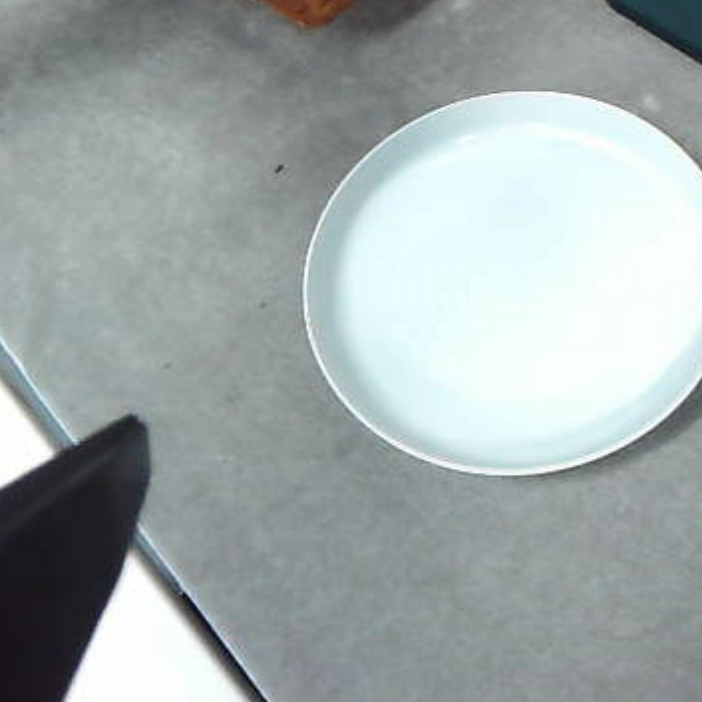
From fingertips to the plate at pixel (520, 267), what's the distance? 280 millimetres in a straight line.
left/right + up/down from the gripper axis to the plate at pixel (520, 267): Shift 30 millimetres to the right and 90 millimetres down.
